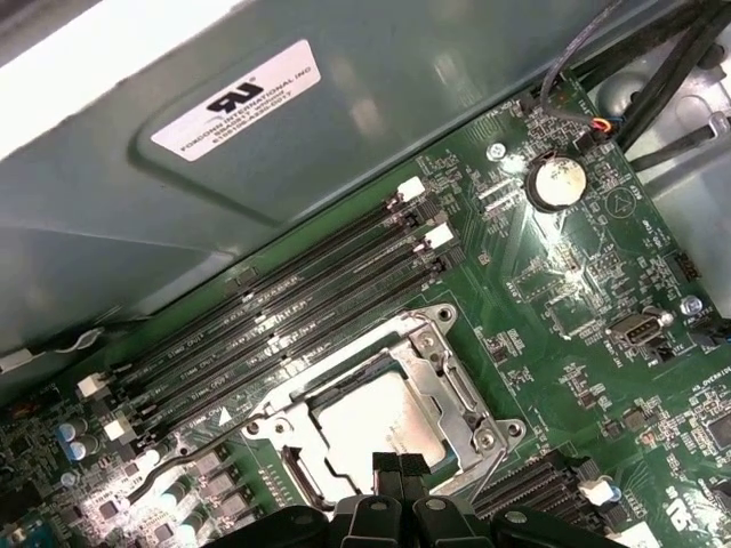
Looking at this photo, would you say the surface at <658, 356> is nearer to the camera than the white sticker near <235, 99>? no
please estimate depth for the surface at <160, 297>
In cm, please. about 18.8 cm
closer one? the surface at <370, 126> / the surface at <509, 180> the surface at <370, 126>
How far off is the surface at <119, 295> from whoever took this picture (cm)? about 15.4 cm
